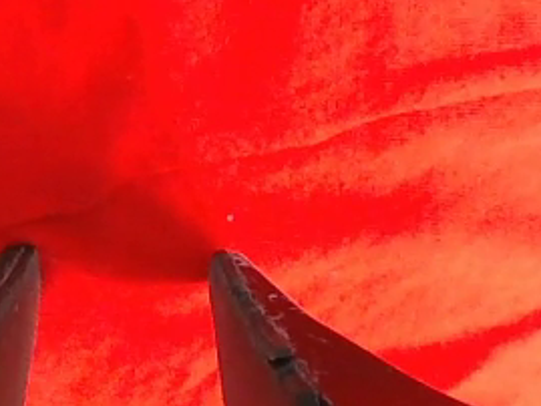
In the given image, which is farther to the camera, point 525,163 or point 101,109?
point 525,163

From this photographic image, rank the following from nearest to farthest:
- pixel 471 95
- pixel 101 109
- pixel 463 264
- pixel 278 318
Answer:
1. pixel 278 318
2. pixel 101 109
3. pixel 471 95
4. pixel 463 264

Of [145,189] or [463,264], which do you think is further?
[463,264]

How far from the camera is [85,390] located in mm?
164

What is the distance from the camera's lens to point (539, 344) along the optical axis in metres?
0.206

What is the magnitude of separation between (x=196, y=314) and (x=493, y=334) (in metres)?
0.076

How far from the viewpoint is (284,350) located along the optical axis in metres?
0.095

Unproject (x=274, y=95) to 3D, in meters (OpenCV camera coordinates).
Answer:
(0.000, -0.018, 0.136)

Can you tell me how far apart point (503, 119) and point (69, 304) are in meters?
0.091

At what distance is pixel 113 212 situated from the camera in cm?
14.2

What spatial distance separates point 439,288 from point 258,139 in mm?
63

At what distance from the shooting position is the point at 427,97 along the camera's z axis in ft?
0.489

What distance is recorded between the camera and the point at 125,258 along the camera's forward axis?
0.148m

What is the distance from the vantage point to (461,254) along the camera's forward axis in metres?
0.177

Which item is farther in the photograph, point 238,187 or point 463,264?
point 463,264

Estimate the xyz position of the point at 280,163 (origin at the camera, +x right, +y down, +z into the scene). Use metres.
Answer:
(0.002, -0.007, 0.146)

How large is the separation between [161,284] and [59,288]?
0.020 metres

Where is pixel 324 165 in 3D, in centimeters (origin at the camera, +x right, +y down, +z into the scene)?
(1.0, -0.7, 15.0)

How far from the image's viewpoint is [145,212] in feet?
0.470

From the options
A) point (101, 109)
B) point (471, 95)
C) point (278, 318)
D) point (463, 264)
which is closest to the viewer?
point (278, 318)

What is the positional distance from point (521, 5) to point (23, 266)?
9.8cm

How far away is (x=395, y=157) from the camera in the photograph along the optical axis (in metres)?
0.155

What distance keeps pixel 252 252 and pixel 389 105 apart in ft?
0.123
